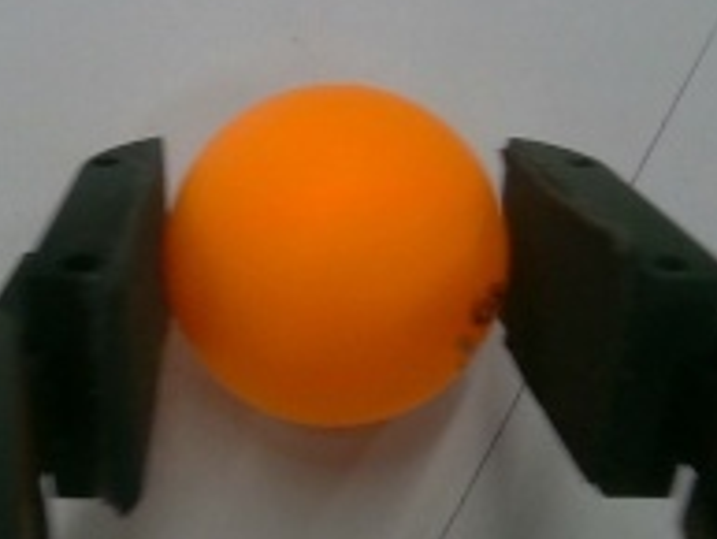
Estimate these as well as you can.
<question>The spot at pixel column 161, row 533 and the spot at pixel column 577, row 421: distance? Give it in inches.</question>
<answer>2.1</answer>
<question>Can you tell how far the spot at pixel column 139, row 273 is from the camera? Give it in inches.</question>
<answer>3.3</answer>
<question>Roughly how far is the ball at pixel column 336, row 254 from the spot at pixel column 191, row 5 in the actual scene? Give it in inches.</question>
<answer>2.6</answer>
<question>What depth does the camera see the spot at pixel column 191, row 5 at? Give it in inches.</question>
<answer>5.1</answer>
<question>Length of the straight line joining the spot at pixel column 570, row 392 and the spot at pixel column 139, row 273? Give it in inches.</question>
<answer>1.9</answer>
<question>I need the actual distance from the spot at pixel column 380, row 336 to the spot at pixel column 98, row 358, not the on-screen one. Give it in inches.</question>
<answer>1.1</answer>
